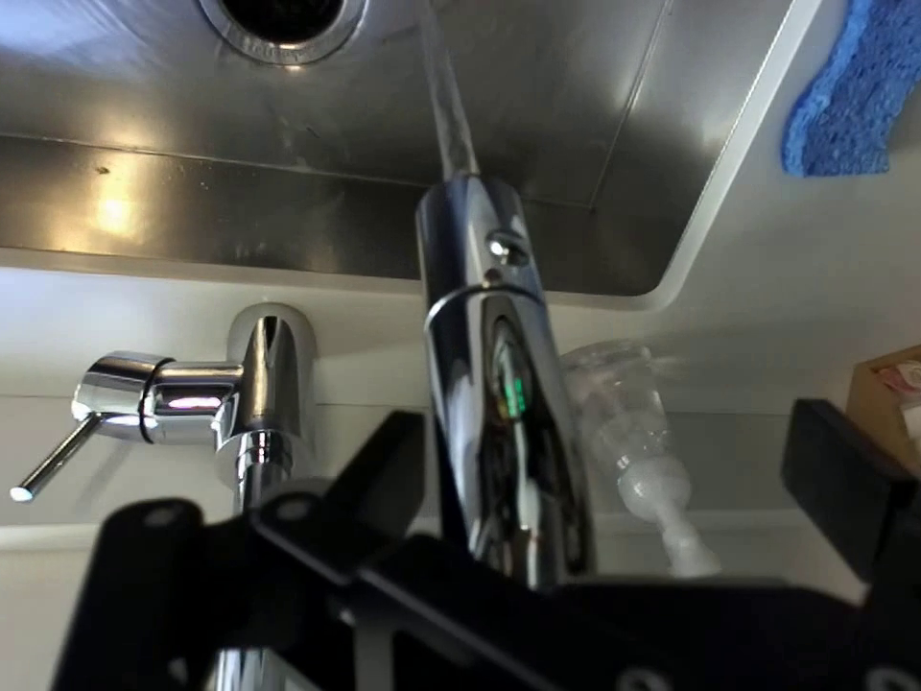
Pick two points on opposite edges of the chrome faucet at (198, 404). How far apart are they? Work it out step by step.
Physical size ≈ 12.6 cm
Edge pixels: (73, 398), (314, 411)
Size in pixels = √((314 − 73)² + (411 − 398)²) = 241 px
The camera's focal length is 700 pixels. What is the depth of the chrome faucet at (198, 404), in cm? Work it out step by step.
Depth = focal length × physical size ÷ size in pixels = 700 × 12.6 ÷ 241 = 36.6 cm
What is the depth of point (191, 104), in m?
0.521
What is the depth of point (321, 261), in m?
0.482
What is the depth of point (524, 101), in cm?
57.3
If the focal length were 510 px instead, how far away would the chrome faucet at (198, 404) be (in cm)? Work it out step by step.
Depth = focal length × physical size ÷ size in pixels = 510 × 12.6 ÷ 241 = 26.7 cm
